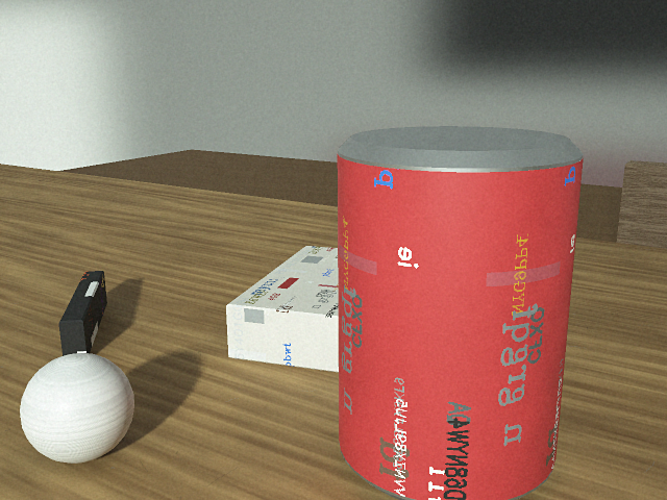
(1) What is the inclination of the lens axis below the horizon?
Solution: 16 deg
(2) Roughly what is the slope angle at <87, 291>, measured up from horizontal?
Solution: 1 deg
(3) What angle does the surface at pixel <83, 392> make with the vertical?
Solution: 40 deg
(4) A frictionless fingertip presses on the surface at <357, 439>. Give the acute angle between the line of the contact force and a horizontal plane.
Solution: 0 deg
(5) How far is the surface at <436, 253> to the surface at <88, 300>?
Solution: 21.2 cm
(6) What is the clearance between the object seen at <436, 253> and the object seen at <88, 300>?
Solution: 13.3 cm
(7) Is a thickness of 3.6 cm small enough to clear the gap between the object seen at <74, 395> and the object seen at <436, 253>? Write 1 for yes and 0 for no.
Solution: 1
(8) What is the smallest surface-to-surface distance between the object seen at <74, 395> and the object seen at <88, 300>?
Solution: 6.3 cm
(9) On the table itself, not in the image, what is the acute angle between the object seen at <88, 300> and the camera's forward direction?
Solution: 11 deg
